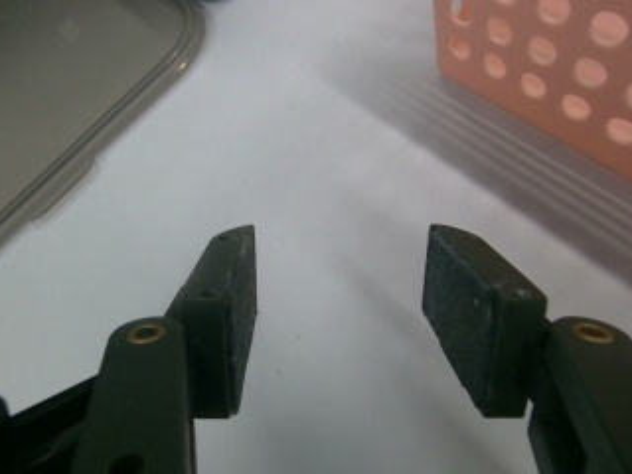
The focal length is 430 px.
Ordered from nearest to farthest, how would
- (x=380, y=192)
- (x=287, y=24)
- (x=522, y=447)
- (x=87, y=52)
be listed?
(x=522, y=447)
(x=380, y=192)
(x=287, y=24)
(x=87, y=52)

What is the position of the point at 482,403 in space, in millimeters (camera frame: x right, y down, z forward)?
(30, 30, 77)

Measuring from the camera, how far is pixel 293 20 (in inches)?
8.48

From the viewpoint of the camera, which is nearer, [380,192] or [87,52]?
[380,192]

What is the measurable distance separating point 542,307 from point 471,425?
7.4 cm

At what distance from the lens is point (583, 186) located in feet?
0.48

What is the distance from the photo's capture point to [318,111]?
0.19m

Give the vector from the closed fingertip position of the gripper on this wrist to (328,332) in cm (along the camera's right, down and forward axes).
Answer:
(-0.2, 2.7, 3.8)

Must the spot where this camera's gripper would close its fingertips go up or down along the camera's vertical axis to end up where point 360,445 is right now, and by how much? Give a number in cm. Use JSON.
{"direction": "down", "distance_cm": 5.9}

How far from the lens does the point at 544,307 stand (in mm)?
71

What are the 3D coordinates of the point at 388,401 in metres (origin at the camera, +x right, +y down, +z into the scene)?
(0.023, 0.053, 0.137)

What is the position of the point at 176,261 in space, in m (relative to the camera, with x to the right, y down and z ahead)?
(-0.058, 0.010, 0.178)

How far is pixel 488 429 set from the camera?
0.419 ft

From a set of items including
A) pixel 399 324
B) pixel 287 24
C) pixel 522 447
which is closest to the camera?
pixel 522 447

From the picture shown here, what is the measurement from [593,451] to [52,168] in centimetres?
23.7

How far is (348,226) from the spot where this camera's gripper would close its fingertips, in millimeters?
53

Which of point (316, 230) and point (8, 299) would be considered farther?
point (8, 299)

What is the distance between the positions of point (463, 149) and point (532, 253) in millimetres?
47

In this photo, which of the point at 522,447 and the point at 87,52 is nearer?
the point at 522,447

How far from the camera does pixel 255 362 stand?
0.503 ft

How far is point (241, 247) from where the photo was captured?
9.3 cm

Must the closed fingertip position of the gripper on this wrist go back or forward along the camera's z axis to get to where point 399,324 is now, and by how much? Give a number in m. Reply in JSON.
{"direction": "forward", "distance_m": 0.033}

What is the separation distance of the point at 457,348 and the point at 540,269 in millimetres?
72

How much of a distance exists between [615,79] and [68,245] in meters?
0.22

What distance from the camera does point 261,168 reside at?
0.608 ft

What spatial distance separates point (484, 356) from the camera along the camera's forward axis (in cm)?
7.5

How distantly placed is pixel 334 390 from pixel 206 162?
0.373 ft
